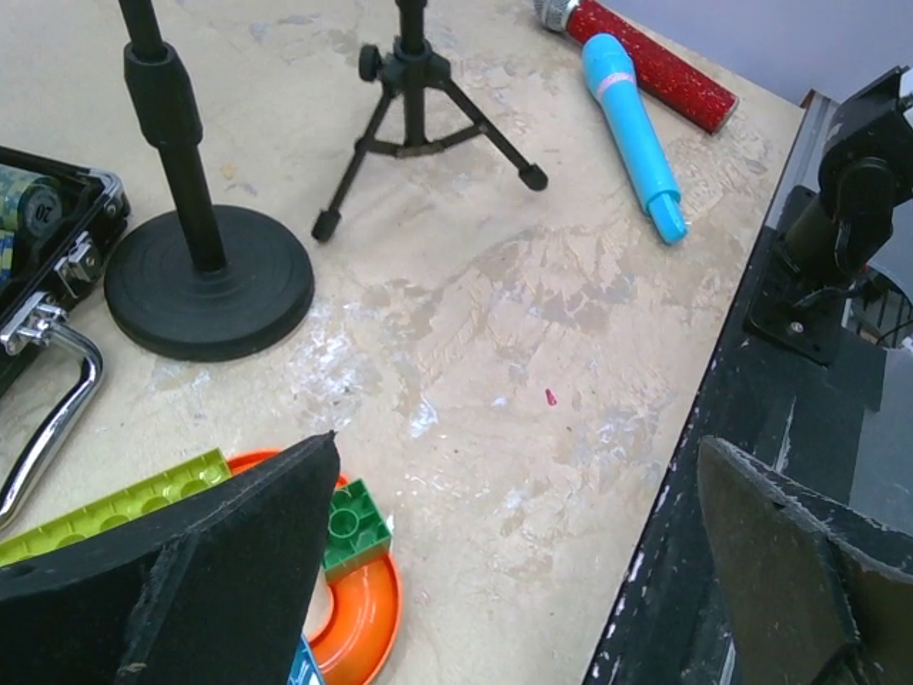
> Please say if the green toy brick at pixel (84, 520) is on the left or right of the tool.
I'd say left.
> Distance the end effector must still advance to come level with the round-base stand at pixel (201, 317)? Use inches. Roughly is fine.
I'd say 6 in.
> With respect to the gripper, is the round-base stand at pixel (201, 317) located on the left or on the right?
Pretty sure it's left.
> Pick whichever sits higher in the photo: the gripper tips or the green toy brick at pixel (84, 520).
In the photo, the gripper tips appear higher than the green toy brick at pixel (84, 520).
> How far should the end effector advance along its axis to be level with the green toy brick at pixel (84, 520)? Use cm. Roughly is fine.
4 cm along the approach axis.
